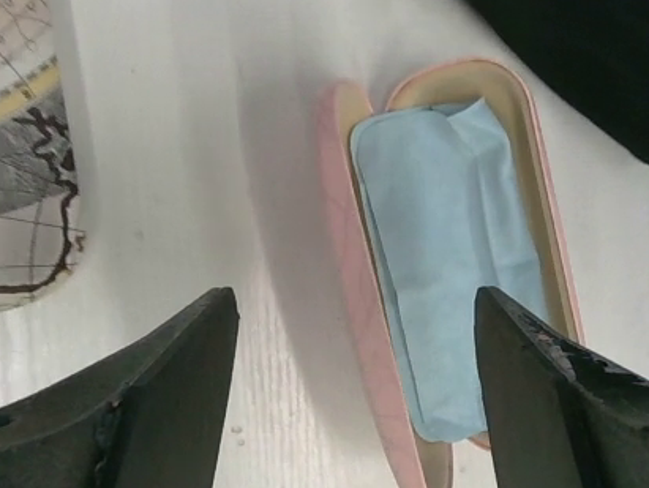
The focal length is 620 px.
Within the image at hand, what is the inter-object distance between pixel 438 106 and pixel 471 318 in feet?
0.29

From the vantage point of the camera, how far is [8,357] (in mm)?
208

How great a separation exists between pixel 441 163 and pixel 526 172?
0.03 metres

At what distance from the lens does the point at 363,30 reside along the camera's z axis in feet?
0.82

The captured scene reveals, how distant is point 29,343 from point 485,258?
0.558 ft

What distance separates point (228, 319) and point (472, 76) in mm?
141

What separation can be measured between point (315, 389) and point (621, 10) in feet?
0.72

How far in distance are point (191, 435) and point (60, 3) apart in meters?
0.17

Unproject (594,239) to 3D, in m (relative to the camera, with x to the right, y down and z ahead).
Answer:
(0.132, -0.002, 0.294)

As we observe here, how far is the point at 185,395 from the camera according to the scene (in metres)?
0.11

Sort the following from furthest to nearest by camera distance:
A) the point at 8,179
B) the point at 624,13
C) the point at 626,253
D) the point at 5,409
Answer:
the point at 626,253 → the point at 624,13 → the point at 8,179 → the point at 5,409

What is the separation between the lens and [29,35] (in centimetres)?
17.8

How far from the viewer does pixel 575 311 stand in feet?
0.75

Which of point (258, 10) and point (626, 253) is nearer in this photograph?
point (258, 10)

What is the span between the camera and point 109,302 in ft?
0.72

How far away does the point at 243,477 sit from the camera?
0.24m

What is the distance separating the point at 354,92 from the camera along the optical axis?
223mm

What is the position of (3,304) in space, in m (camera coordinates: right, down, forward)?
(-0.092, 0.017, 0.182)

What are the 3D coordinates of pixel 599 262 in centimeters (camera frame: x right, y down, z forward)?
(13.5, 0.9, 29.5)

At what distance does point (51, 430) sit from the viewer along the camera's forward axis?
7.2cm

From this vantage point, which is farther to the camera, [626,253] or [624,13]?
[626,253]

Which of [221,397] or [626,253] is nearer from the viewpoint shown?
[221,397]

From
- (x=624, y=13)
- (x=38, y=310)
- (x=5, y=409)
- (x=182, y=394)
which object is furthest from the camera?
(x=624, y=13)
